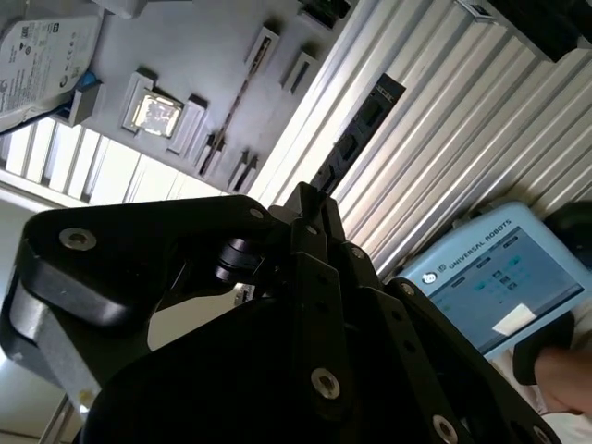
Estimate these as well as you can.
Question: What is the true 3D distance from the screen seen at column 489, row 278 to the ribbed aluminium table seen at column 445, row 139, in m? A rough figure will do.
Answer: 0.18 meters.

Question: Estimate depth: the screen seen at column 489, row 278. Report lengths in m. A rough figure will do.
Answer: 0.43 meters.

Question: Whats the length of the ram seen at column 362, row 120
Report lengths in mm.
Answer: 51 millimeters.

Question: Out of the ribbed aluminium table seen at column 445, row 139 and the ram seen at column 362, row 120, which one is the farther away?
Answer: The ribbed aluminium table.

